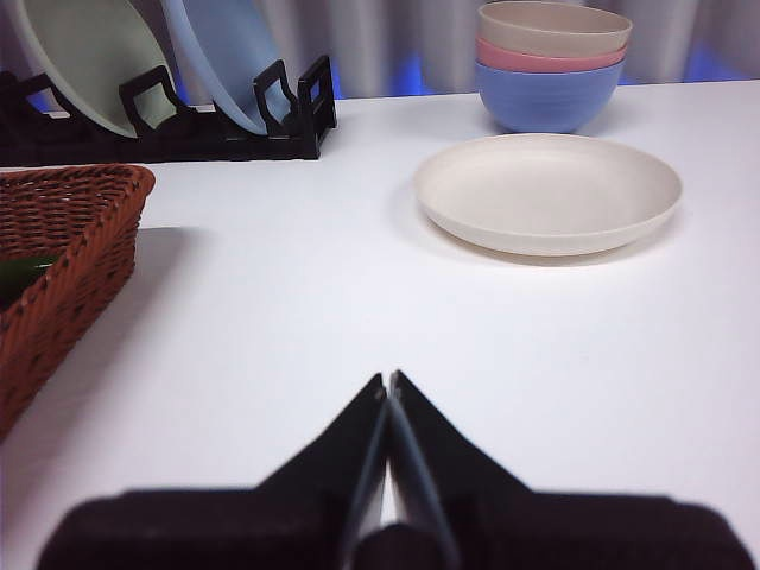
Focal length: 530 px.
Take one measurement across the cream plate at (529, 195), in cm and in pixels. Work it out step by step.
Physical size ≈ 18.9 cm
Opposite edges: (417, 195), (681, 195)
Size in the image = 681 - 417 = 264 px
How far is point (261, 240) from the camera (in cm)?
42.7
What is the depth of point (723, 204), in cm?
42.9
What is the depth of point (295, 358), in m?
0.306
